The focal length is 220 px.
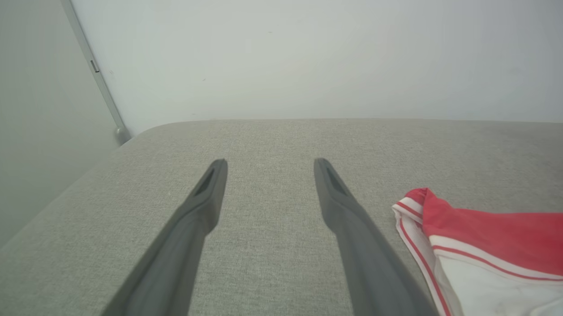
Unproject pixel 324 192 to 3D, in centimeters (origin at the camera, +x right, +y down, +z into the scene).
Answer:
(1.7, 1.4, 8.8)

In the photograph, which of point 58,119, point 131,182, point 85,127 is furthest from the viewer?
point 85,127

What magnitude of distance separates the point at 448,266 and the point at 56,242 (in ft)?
1.286

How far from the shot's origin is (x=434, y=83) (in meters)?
0.591

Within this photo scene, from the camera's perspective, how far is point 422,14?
0.506m

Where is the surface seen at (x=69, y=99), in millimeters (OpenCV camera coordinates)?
(-594, -163, 579)

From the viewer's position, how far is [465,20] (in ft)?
1.646

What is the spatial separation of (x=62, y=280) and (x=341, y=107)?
660 mm

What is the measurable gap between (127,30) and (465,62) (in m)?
0.931

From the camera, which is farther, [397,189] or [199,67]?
[199,67]

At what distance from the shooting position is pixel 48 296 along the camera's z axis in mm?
187

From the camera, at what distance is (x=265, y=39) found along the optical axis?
0.574 meters

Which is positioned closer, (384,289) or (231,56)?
(384,289)

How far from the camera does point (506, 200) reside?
0.799 ft

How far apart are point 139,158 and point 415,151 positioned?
0.454m

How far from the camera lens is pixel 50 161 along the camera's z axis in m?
0.538

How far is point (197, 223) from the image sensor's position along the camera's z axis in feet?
0.243

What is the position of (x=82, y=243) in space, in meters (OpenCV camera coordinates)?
(-0.218, 0.095, 0.232)

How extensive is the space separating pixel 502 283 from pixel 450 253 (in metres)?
0.040

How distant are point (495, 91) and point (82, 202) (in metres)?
0.954

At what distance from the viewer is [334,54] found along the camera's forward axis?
1.892 feet

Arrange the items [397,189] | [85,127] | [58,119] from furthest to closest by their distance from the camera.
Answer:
[85,127] → [58,119] → [397,189]

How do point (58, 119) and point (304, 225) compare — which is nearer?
point (304, 225)
